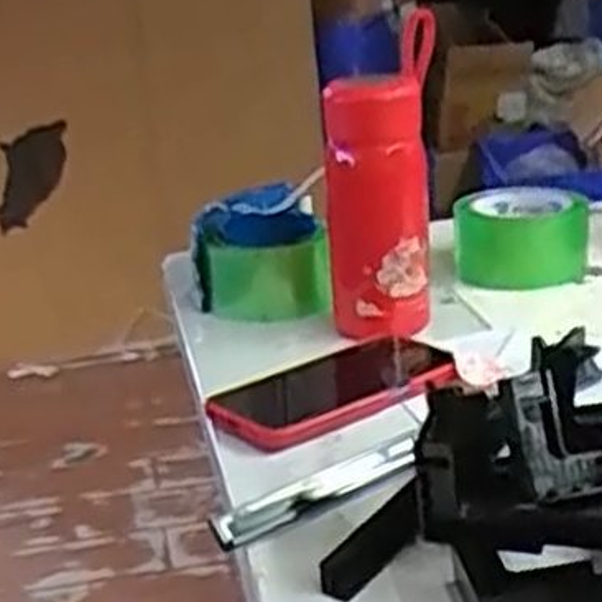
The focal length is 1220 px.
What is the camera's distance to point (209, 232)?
93.2cm

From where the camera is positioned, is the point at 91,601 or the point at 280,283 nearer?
the point at 280,283

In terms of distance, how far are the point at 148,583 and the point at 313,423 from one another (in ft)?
4.216

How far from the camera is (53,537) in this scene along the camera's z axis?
205.8 centimetres

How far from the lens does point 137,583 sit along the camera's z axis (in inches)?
75.52

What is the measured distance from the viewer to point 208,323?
0.923m

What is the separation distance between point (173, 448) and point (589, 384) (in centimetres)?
160.7

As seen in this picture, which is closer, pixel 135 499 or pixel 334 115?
pixel 334 115

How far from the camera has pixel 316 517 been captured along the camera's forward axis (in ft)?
2.079

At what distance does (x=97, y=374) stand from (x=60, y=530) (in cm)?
62.0

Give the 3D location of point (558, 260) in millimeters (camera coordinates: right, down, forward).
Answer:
(202, -31, 962)

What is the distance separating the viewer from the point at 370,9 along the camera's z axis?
2407 millimetres

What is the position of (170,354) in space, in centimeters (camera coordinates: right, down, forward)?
(-28.9, 11.9, 270.5)

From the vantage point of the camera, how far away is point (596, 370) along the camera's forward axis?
0.754m

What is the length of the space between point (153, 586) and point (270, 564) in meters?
1.379

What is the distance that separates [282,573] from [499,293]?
40.0 cm

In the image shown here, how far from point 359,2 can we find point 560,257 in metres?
1.507

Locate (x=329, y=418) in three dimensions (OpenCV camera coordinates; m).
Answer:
(0.017, 0.071, 0.727)

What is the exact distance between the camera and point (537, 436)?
51.8 cm

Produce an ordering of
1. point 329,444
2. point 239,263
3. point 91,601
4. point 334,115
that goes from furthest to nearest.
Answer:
point 91,601 → point 239,263 → point 334,115 → point 329,444

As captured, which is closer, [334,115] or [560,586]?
[560,586]

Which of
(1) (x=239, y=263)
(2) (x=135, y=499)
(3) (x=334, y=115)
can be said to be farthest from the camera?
(2) (x=135, y=499)

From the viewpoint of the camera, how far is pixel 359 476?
2.144 ft
